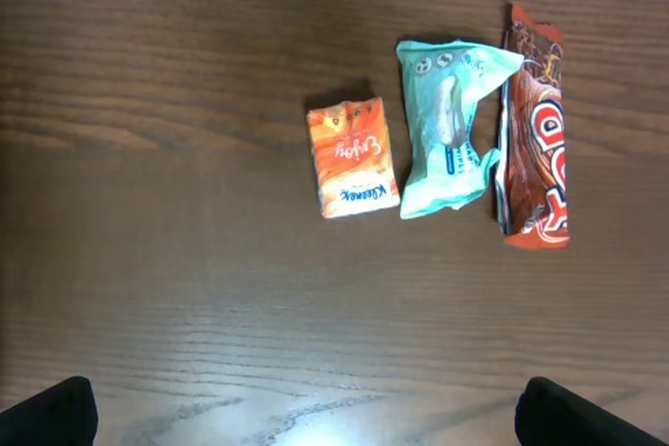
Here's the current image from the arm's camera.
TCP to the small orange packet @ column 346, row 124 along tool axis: 9.0 inches
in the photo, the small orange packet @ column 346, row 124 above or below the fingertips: above
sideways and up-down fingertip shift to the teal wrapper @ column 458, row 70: right 3.9 inches; up 1.9 inches
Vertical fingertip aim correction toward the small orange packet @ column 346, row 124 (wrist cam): up
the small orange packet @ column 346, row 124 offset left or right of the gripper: right 1.1 inches
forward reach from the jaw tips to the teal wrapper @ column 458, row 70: 9.2 inches
